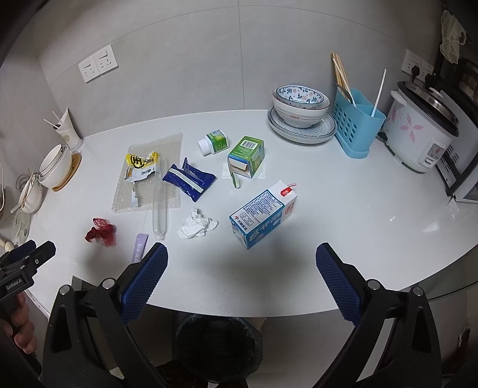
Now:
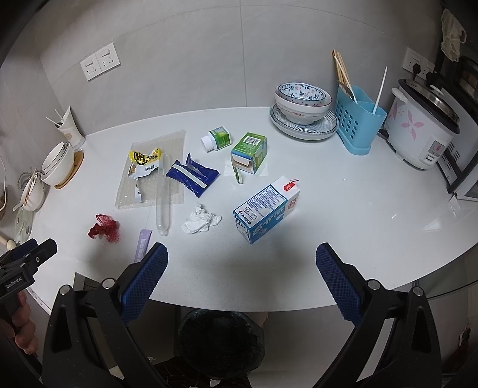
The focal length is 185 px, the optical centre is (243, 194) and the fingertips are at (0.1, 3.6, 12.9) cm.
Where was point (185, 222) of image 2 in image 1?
[182, 227]
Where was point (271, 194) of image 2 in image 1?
[268, 199]
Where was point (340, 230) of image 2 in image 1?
[337, 233]
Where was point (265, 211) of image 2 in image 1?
[262, 216]
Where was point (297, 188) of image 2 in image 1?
[294, 193]
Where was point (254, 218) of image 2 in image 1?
[251, 224]
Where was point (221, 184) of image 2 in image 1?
[218, 188]
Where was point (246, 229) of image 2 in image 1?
[242, 235]
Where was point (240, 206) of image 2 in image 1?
[236, 212]
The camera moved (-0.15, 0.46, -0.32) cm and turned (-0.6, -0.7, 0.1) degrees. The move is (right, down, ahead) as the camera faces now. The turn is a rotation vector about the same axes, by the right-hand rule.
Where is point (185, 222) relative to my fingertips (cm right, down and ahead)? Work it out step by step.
In image 1: (182, 227)
Lens distortion: small
With the camera's turn undone = (182, 227) rotated by (0.6, 0.7, -0.1) degrees = (185, 225)
Shift in y = 225 - 222 = 3 px, too small to triangulate
Estimated depth ≈ 31.4 cm
Right of the camera ≈ -10.3 cm
Down from the camera ≈ 5.0 cm
Offset = (right, down, depth) - fingertips = (-10.3, 5.0, 31.4) - (0.1, 3.6, 12.9) = (-10.4, 1.4, 18.5) cm
Between the fingers? no
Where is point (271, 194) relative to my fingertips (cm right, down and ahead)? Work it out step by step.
In image 1: (268, 199)
Lens distortion: small
With the camera's turn undone = (268, 199) rotated by (0.6, 0.7, -0.1) degrees = (270, 197)
Shift in y = 197 - 194 = 3 px, too small to triangulate
Estimated depth ≈ 28.7 cm
Right of the camera = (x - centre x) × depth / focal length = (271 - 243) × 28.7 / 185 = 4.3 cm
Down from the camera = (y - centre y) × depth / focal length = (194 - 194) × 28.7 / 185 = 0.0 cm
Offset = (right, down, depth) - fingertips = (4.3, 0.0, 28.7) - (0.1, 3.6, 12.9) = (4.2, -3.6, 15.8) cm
Between the fingers? no
